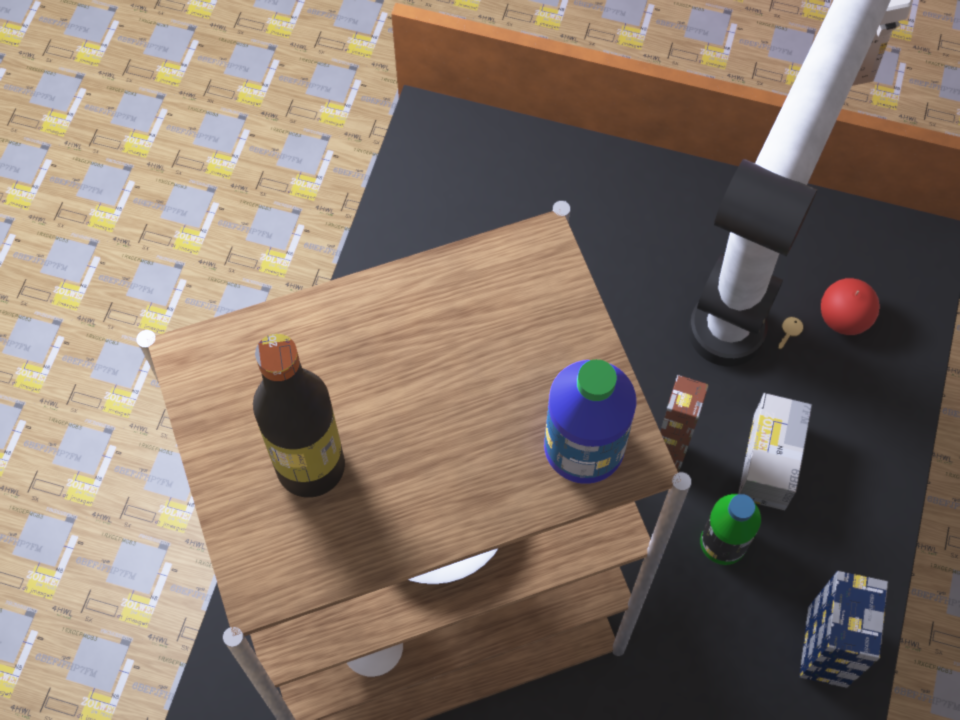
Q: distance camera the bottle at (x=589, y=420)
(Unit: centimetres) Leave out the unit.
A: 114
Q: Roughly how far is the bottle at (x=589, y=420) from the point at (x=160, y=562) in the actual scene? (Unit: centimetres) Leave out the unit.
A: 162
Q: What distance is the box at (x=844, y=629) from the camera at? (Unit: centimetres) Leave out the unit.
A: 166
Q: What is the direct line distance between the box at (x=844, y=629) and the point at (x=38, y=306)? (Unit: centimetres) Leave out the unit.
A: 176
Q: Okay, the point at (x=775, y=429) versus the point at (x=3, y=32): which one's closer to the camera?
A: point at (x=775, y=429)
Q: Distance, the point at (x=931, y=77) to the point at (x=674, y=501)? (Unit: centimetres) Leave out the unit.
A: 204
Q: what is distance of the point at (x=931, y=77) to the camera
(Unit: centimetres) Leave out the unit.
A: 302
